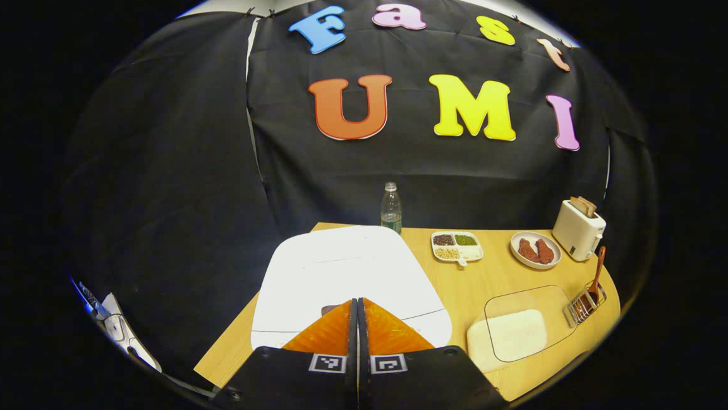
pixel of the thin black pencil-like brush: can't see any thin black pencil-like brush
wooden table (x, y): column 467, row 298
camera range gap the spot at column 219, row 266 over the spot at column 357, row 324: 48.7cm
